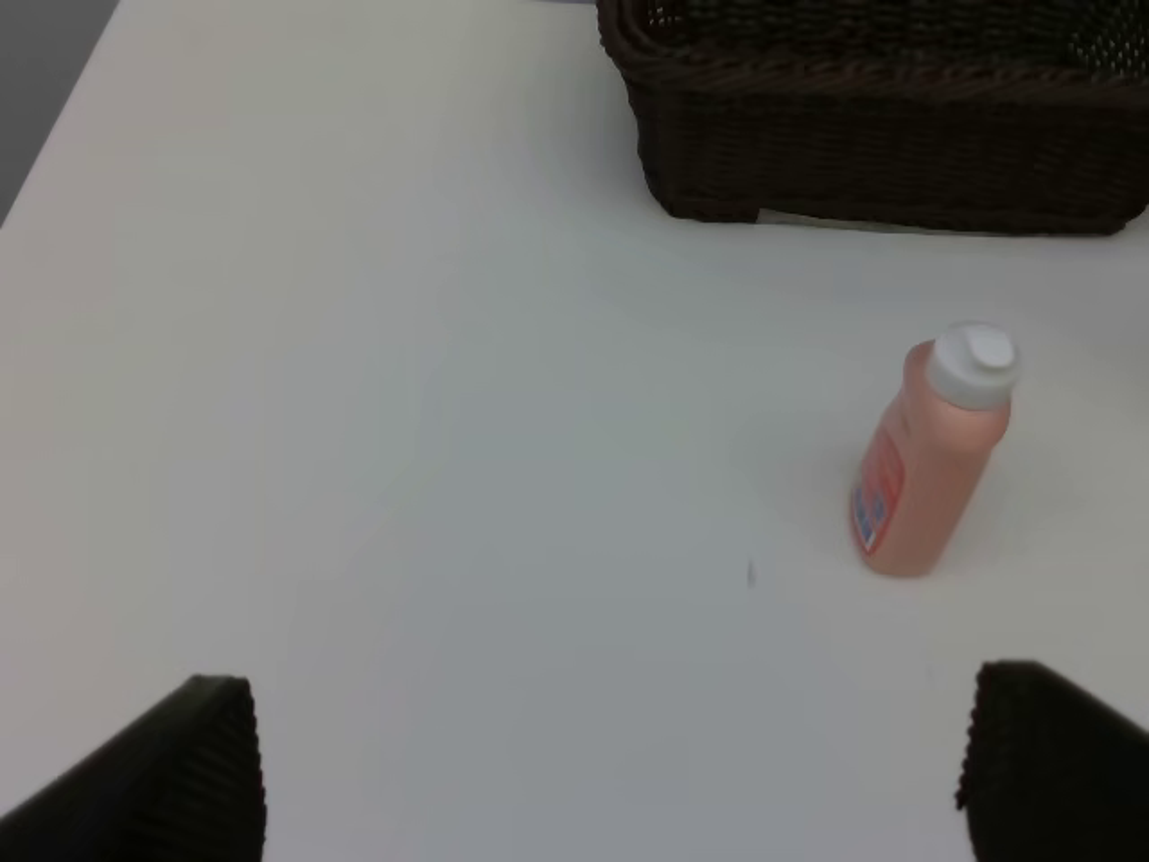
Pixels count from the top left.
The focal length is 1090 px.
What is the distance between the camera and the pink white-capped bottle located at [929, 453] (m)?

The pink white-capped bottle located at [929, 453] sits about 0.351m away.

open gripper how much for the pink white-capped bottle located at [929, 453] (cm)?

3.9cm, roughly.

